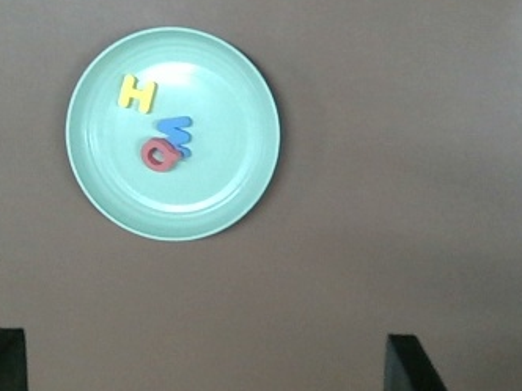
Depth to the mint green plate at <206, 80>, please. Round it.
The camera is 0.58 m from the mint green plate at <206, 80>.
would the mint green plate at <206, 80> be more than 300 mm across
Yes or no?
No.
